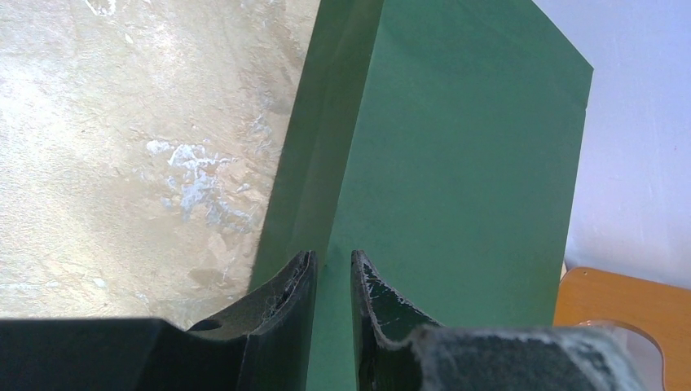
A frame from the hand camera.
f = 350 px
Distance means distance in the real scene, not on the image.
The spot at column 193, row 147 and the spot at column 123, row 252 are 70 millimeters apart.
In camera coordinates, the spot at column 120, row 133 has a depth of 186 millimeters.
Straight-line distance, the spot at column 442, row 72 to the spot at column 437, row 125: 30 millimeters.
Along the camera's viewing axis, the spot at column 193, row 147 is 208 millimeters out.
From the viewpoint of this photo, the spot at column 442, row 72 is 197 millimeters away.
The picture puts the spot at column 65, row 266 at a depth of 177 millimeters.
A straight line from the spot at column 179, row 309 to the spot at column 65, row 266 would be 63 millimeters long.
